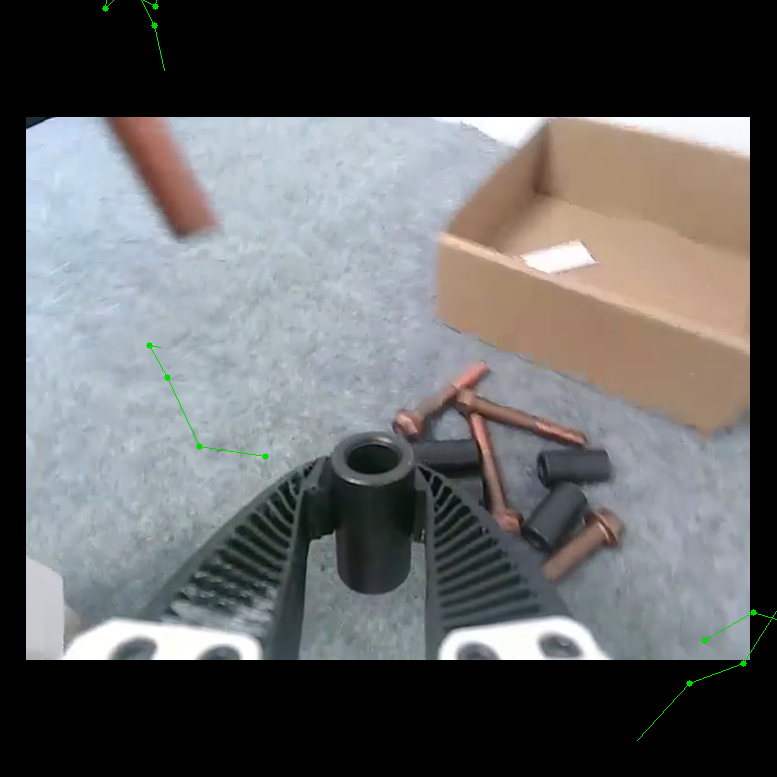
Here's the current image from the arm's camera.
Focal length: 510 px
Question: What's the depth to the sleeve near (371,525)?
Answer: Somewhere near 11.7 centimeters.

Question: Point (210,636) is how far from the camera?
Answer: Estimated at 7.2 centimeters.

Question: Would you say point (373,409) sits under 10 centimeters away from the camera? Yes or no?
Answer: No

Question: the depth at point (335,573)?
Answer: That's 25.3 centimeters.

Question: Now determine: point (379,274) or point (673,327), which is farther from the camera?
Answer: Point (379,274) is deeper.

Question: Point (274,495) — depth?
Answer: 11.0 centimeters.

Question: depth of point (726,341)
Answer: It's 24.6 centimeters away.

